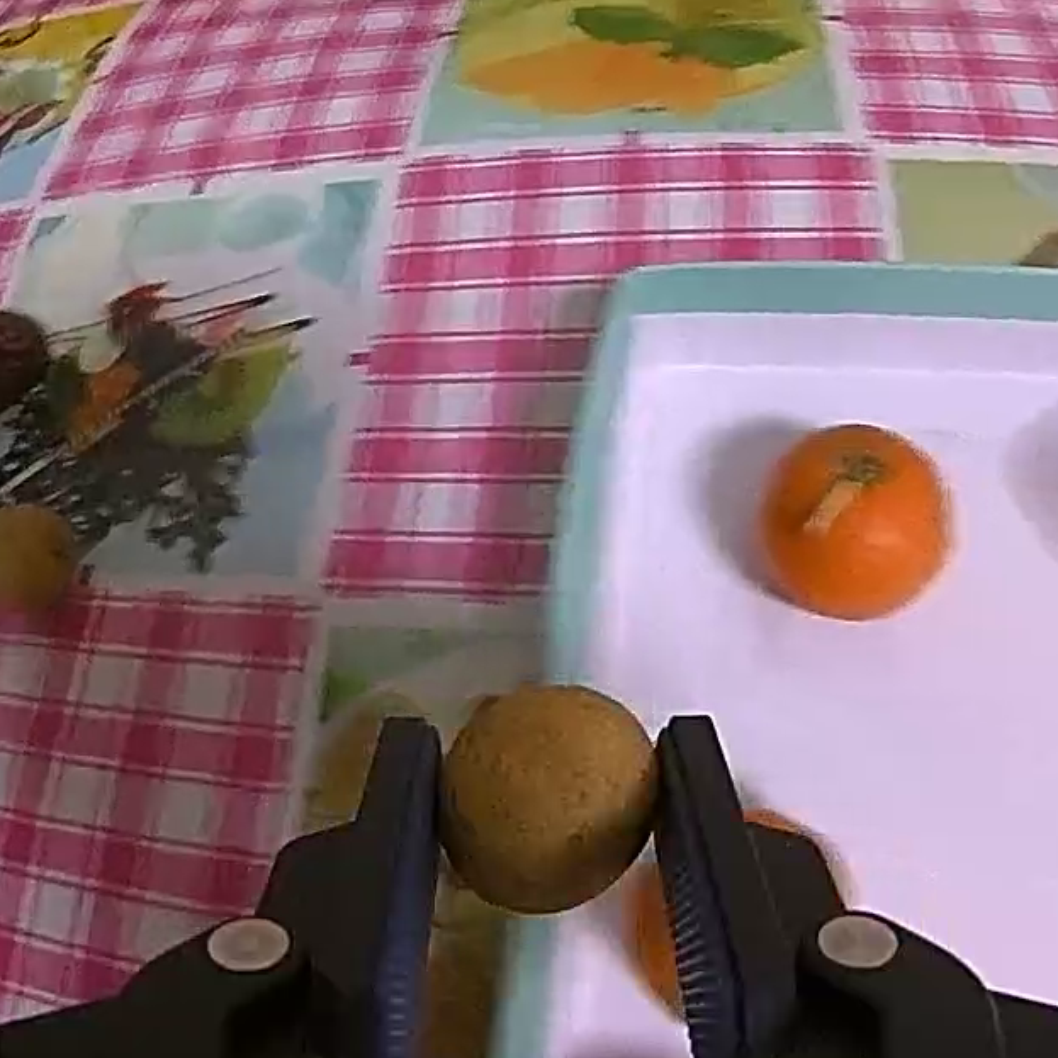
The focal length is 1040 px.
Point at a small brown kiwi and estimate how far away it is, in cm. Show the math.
Pixel: (544, 812)
Opposite edges: (547, 686), (547, 912)
Size in pixels = 912 − 686 = 226 px
Real size ≈ 2.6 cm
Distance = focal length × real size / size in pixels = 1040 × 2.6 / 226 = 12.0 cm
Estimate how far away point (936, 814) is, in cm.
17.4
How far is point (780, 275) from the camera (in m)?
0.21
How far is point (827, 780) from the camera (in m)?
0.18
